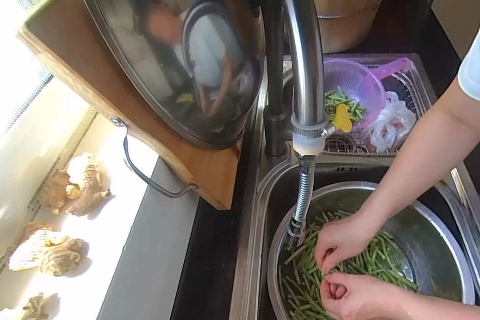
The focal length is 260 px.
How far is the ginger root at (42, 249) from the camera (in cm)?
21.3
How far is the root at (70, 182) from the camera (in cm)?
24.5
